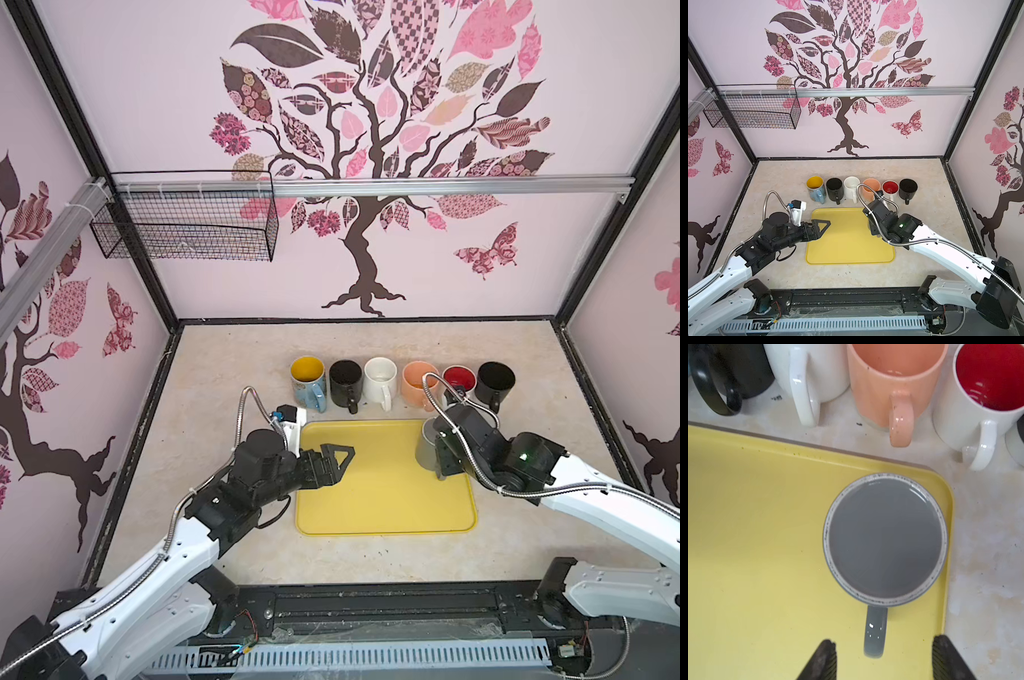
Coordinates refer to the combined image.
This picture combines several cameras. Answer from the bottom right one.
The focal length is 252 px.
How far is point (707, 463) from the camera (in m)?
0.275
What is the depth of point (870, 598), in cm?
14.3
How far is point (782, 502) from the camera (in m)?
0.268
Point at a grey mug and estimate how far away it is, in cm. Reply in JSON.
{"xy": [886, 536], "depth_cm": 15.2}
